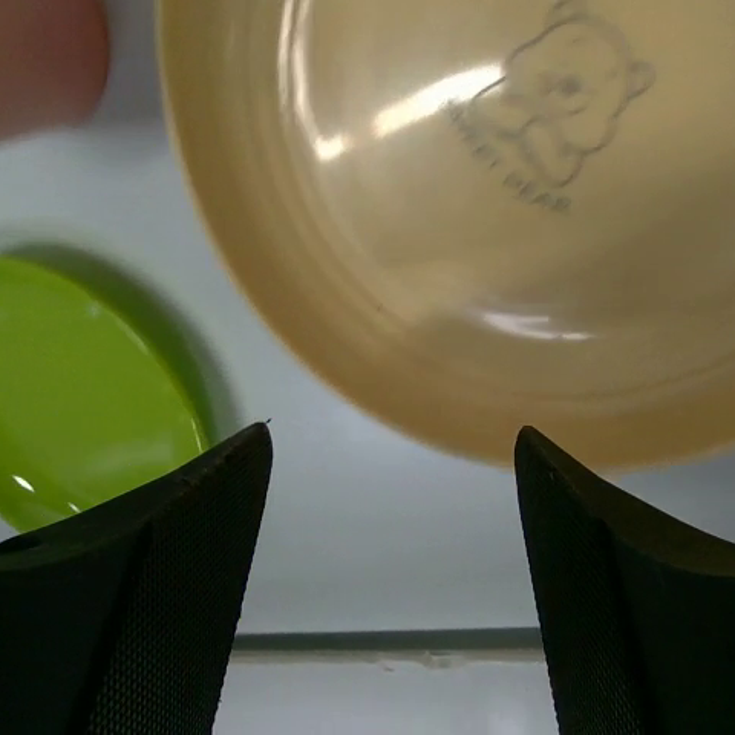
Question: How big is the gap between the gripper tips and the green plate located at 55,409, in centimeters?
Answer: 19.0 cm

